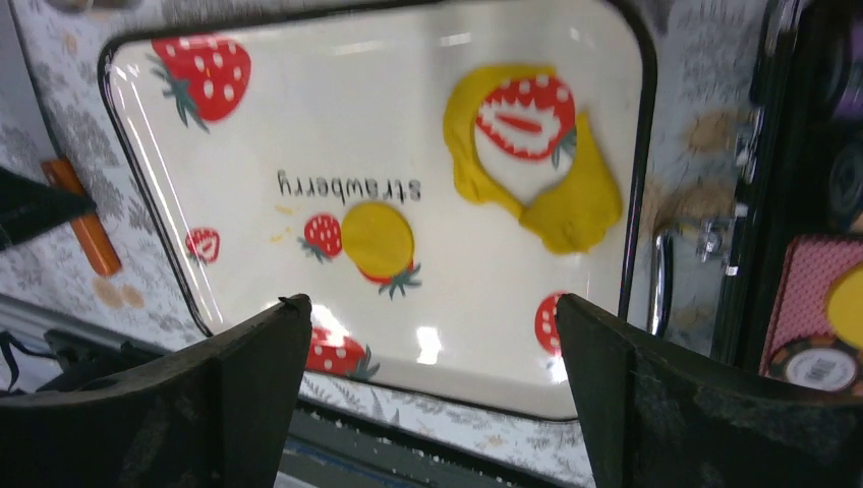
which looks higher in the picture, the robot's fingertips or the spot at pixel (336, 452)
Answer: The robot's fingertips
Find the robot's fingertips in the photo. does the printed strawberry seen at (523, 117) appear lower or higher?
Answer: Higher
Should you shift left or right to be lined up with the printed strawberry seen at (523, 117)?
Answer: Right
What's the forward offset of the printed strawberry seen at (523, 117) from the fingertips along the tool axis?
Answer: 11.8cm
